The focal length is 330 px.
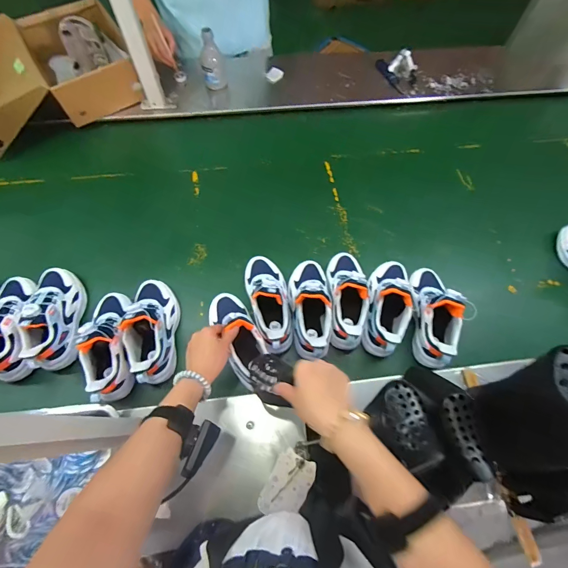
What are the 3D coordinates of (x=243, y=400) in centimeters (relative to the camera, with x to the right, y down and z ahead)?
(-7.9, 22.8, 63.7)

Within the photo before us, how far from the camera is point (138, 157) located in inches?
45.58

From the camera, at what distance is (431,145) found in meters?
1.023

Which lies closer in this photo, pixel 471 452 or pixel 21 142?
pixel 471 452

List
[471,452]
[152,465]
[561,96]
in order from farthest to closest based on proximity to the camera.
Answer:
1. [561,96]
2. [471,452]
3. [152,465]

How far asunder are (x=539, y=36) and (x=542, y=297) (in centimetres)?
122.1

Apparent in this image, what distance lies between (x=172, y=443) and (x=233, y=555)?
14.4cm

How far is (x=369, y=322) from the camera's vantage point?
2.249 ft

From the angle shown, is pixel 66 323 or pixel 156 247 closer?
pixel 66 323

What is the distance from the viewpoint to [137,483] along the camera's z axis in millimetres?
340

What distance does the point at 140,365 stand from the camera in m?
0.604

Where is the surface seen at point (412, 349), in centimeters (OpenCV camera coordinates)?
(27.9, 14.2, 70.7)

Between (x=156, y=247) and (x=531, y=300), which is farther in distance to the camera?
(x=156, y=247)

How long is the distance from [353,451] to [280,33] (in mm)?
2740

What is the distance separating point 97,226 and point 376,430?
1.260 meters

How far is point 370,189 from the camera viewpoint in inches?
43.91

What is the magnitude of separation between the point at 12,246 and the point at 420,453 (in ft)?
4.594

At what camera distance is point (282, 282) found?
0.732 metres

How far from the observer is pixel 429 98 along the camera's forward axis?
0.992 meters

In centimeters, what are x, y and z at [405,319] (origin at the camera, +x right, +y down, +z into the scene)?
(24.6, 7.1, 65.5)

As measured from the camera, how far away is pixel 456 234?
1.021 meters

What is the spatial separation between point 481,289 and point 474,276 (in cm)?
4.1

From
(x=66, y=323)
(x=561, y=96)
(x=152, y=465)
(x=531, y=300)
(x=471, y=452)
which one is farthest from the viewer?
(x=561, y=96)
